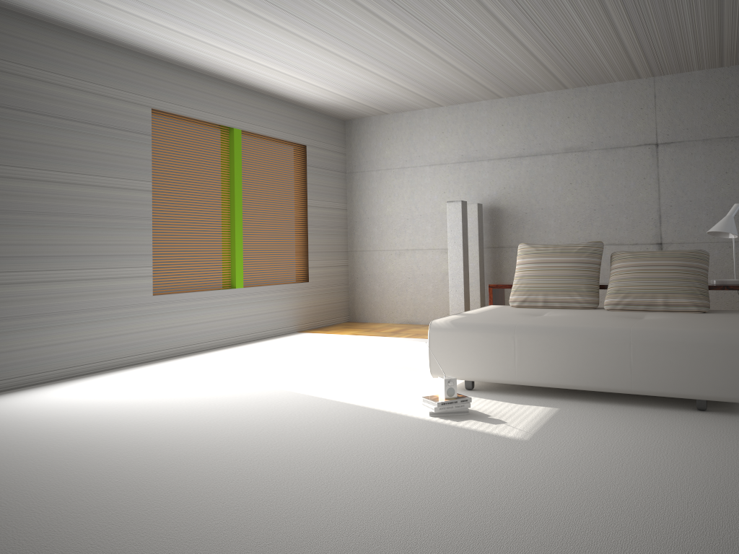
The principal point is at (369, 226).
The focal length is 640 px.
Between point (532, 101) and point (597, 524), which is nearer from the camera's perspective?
point (597, 524)

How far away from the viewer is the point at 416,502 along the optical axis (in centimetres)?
268

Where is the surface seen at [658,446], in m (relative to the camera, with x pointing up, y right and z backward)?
(-1.16, 1.52, -3.36)

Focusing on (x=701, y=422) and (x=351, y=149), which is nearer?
(x=701, y=422)

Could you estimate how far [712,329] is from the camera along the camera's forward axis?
406 cm

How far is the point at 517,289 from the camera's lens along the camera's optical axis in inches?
232

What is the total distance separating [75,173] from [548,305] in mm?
4430

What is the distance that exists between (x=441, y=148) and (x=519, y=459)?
642cm

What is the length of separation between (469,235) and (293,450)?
5554mm

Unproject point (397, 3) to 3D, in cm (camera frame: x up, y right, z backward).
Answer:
(187, 23, -537)

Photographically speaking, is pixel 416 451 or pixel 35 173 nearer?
pixel 416 451

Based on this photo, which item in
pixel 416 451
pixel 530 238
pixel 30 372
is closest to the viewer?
pixel 416 451

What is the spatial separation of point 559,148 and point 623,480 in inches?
239

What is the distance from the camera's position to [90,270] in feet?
19.3

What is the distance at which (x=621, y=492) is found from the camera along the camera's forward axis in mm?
2738

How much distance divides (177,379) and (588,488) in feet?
12.4

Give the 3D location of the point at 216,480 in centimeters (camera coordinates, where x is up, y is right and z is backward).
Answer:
(-119, -72, -300)

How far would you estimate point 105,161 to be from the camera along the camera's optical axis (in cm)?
607

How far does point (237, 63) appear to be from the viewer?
6917 millimetres

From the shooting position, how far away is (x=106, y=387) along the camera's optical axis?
5.24 m

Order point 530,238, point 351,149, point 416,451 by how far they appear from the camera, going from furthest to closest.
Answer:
point 351,149, point 530,238, point 416,451

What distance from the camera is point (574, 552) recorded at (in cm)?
221

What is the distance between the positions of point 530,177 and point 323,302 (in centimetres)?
341
